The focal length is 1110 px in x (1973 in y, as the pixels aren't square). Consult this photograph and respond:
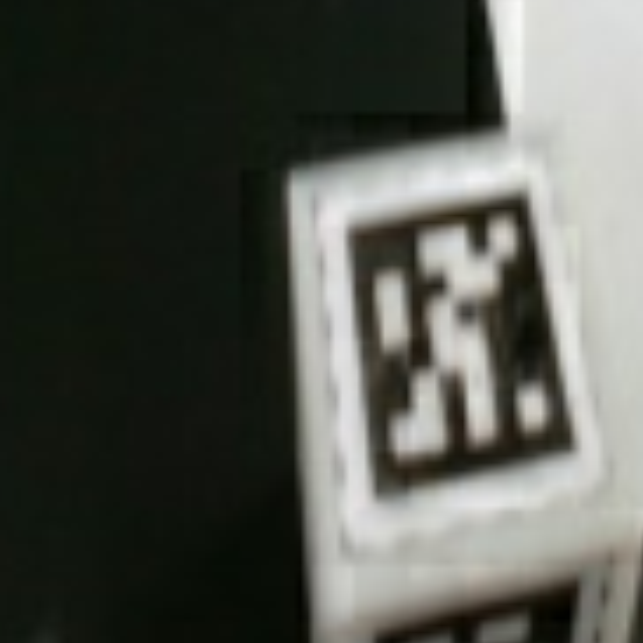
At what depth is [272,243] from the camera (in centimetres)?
15.4

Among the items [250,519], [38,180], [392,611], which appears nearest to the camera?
[392,611]

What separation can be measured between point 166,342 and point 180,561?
19 millimetres

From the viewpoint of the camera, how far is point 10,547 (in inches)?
5.46

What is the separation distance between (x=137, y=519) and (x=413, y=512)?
0.155 ft

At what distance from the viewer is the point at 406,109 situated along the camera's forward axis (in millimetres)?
163

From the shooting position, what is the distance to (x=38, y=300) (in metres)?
0.152

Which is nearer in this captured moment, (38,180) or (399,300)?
(399,300)

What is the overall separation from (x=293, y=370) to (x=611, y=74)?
5.6 cm

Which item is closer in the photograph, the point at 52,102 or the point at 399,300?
the point at 399,300

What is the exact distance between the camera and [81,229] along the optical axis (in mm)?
157

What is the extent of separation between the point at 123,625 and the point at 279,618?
1.7 centimetres

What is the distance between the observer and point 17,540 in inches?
5.47

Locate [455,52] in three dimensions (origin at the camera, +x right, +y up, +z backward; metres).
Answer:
(0.020, 0.023, -0.167)

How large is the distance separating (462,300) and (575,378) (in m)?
0.012

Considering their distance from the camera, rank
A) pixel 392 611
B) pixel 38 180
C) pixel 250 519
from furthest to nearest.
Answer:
1. pixel 38 180
2. pixel 250 519
3. pixel 392 611

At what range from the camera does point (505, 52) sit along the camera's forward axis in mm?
166

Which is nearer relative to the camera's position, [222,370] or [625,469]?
[625,469]

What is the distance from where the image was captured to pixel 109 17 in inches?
6.78

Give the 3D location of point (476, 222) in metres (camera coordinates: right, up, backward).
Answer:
(0.016, 0.006, -0.116)

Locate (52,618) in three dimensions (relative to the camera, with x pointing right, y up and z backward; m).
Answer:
(-0.030, -0.019, -0.135)

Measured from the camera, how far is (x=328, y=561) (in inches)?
4.00
